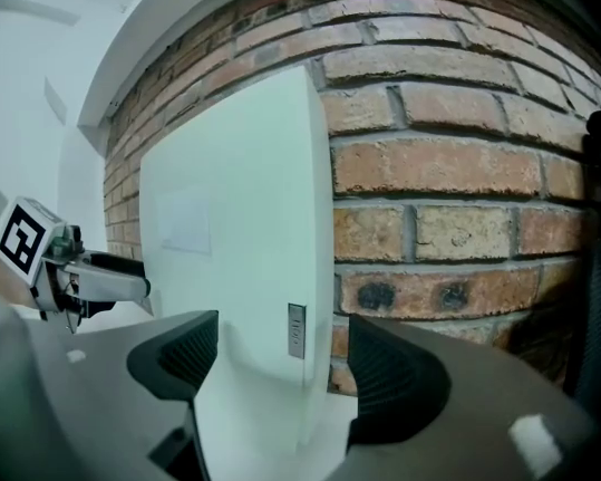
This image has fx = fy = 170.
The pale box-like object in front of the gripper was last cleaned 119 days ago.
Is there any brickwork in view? Yes, there is a brick wall.
How far into the scene is the small grey label @ [296, 332], counting from the camera? [cm] Approximately 10.1 centimetres.
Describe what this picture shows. A gripper's two dark fingers are in front of a pale box-like object with a small grey label, with a brick wall behind it and another robotic device at the left.
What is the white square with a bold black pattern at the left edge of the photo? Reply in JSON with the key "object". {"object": "fiducial marker"}
From where this photo was taken, how far away is the spot at pixel [341, 195]? [cm] Approximately 14.9 centimetres.
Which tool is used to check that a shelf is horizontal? A spirit level
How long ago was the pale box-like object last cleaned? 119 days ago
